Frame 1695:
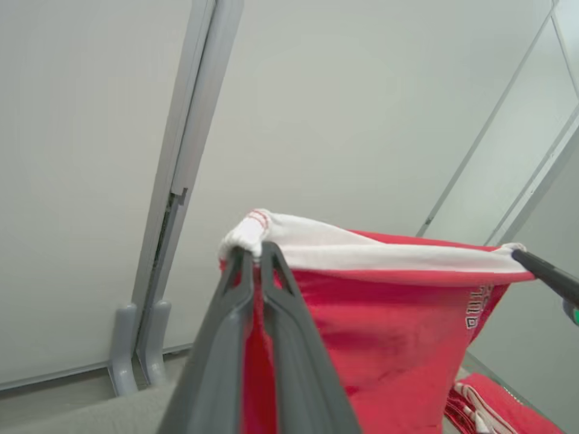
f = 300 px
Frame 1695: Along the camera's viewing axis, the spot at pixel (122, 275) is 51 centimetres out.
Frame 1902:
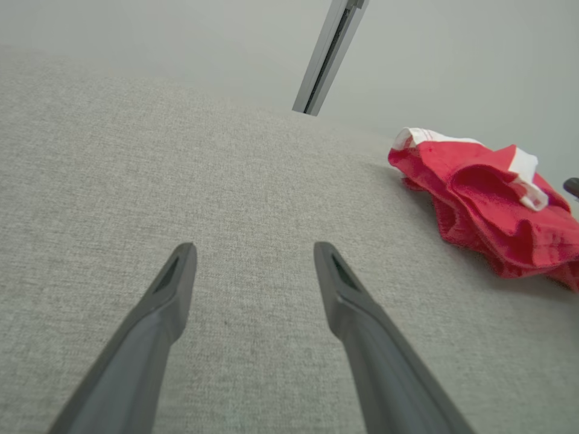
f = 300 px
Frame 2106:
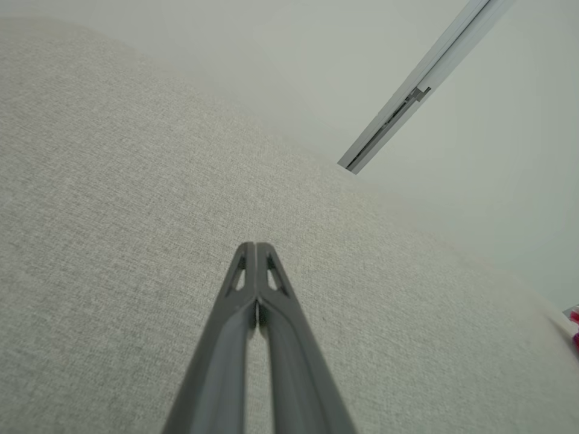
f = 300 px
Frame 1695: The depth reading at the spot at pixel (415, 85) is 75 centimetres.
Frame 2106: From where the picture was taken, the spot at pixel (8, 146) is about 16 centimetres away.
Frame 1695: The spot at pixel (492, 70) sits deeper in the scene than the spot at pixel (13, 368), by 48 centimetres.
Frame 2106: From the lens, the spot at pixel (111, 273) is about 14 centimetres away.
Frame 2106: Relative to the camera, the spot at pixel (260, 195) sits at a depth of 26 centimetres.
